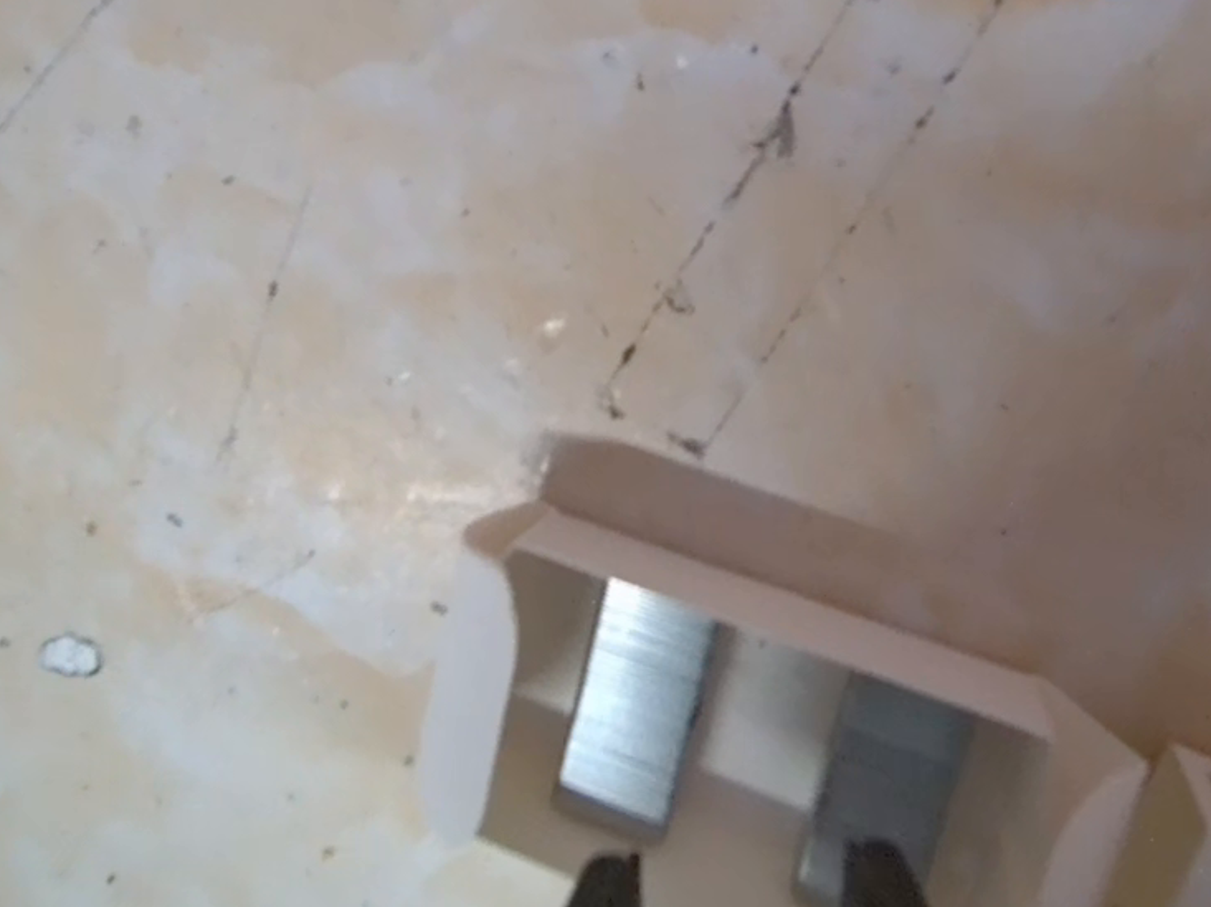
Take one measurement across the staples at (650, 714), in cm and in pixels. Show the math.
Physical size ≈ 1.2 cm
Opposite edges: (577, 694), (694, 727)
Size in pixels = √((694 - 577)² + (727 - 694)²) = 122 px
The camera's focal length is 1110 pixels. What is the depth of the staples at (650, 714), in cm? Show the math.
Depth = focal length · physical size / size in pixels = 1110 · 1.2 / 122 = 10.9 cm
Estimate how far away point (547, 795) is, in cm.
11.5
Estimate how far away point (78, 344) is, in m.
0.127
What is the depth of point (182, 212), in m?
0.122
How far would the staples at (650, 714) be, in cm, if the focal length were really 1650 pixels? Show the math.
Depth = focal length · physical size / size in pixels = 1650 · 1.2 / 122 = 16.2 cm
